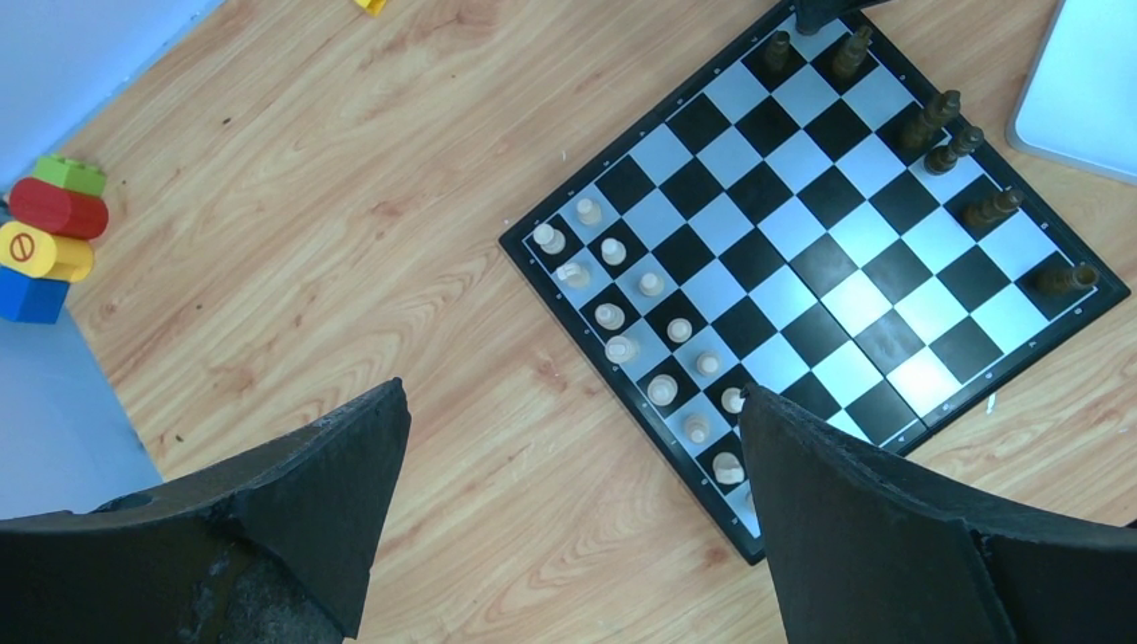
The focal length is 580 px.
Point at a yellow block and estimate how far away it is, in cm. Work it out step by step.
Location: (44, 255)
Edges: (37, 277), (50, 233)
Apparent span = sqrt((50 - 37)**2 + (277 - 233)**2) = 46 px
Actual span ~ 3.7 cm
Depth = focal length * actual span / apparent span = 580 * 3.7 / 46 = 46.7 cm
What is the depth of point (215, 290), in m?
0.476
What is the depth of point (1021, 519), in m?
0.069
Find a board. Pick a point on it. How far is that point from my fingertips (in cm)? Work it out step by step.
Where the fingertips would meet: pixel (573, 396), depth ~ 14.9 cm
Board: pixel (866, 305), depth ~ 36.9 cm
Ahead = object depth - fingertip depth = 36.9 - 14.9 = 22.0 cm
Right of the fingertips ~ 18.5 cm
Down from the fingertips ~ -3.2 cm
Total distance = sqrt(ahead**2 + right**2 + down**2) = sqrt(22.0**2 + 18.5**2 + (-3.2)**2) = 28.9 cm
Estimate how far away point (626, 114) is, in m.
0.420
